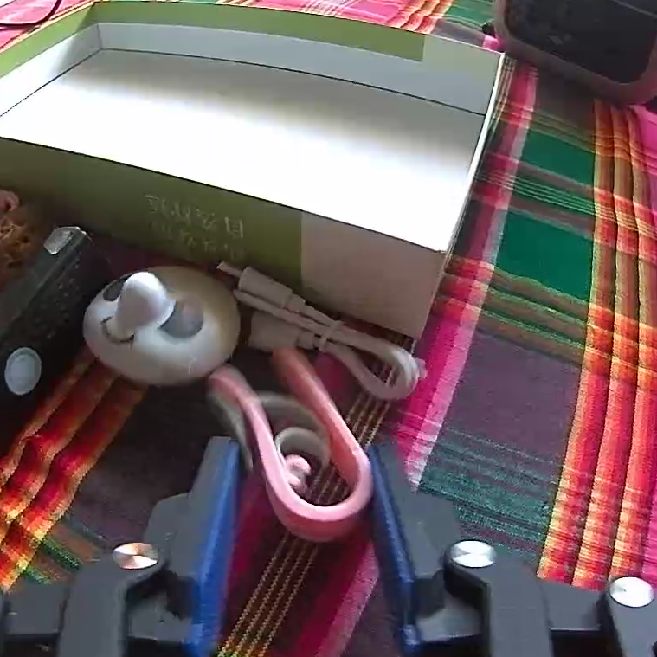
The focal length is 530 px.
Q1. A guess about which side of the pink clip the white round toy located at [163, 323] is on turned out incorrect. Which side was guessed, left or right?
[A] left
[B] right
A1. B

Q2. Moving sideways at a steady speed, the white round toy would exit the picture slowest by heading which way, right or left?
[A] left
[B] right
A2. B

